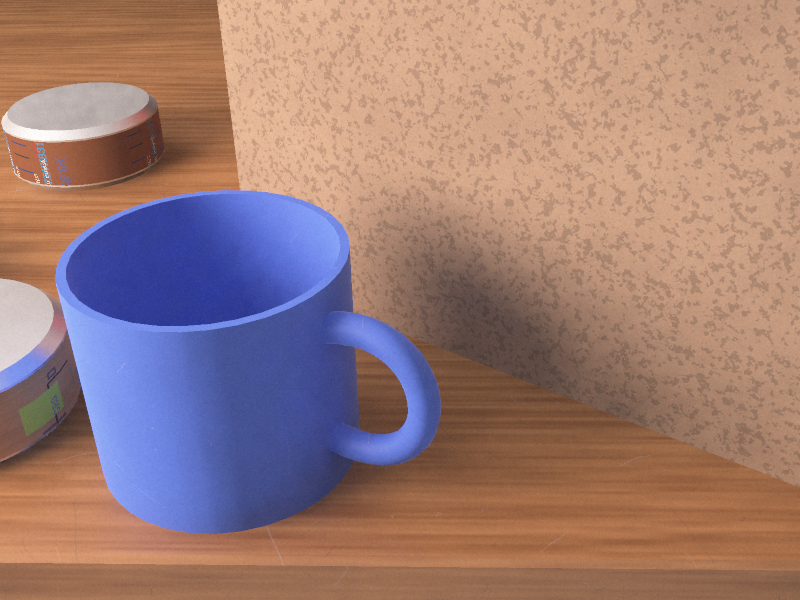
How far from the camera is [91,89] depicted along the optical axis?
0.552 m

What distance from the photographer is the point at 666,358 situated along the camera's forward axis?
318mm

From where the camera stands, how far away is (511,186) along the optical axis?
0.324 m

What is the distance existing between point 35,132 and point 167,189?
0.241 ft

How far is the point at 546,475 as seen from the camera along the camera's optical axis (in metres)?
0.316

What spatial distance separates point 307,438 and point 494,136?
0.119 metres

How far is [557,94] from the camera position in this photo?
29.8cm

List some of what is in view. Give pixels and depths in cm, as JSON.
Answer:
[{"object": "can", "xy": [83, 136], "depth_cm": 49.8}]

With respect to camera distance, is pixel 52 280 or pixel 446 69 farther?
pixel 52 280

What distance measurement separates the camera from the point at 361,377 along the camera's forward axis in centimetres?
36.5

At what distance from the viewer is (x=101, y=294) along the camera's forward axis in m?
0.317

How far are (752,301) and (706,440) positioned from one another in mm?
58

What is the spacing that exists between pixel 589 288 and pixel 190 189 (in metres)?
0.268

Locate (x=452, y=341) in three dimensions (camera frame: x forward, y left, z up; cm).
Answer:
(37.5, -2.1, -1.7)

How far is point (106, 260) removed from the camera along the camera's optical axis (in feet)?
1.038

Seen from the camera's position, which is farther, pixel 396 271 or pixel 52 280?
pixel 52 280

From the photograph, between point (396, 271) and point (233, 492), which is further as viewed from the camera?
point (396, 271)

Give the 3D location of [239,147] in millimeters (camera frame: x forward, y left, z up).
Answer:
(400, 68, 65)
